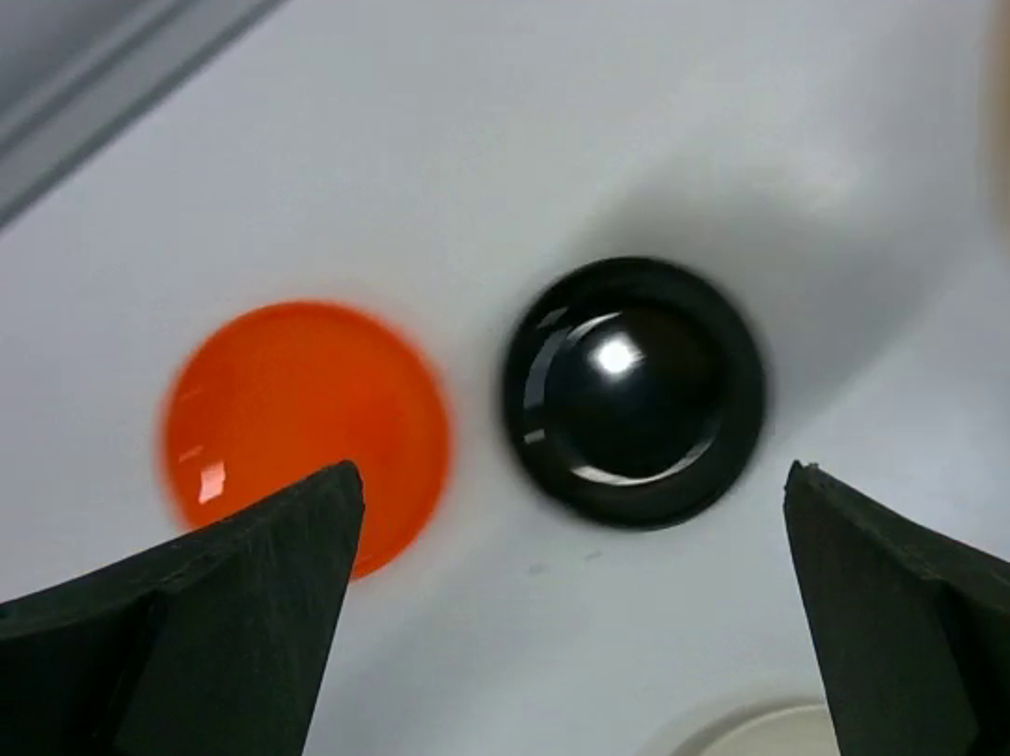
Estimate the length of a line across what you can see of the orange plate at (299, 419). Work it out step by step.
Physical size ≈ 15.6 cm
Edge pixels: (170, 386), (448, 471)
Size in pixels = sqrt((448 - 170)^2 + (471 - 386)^2) = 291 px
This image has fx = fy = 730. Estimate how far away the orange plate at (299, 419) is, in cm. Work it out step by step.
Depth = focal length * physical size / size in pixels = 730 * 15.6 / 291 = 39.1 cm
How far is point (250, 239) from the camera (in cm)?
39.6
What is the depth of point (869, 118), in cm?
42.7
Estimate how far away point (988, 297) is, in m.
0.43
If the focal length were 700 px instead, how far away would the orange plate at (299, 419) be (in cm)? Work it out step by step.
Depth = focal length * physical size / size in pixels = 700 * 15.6 / 291 = 37.5 cm
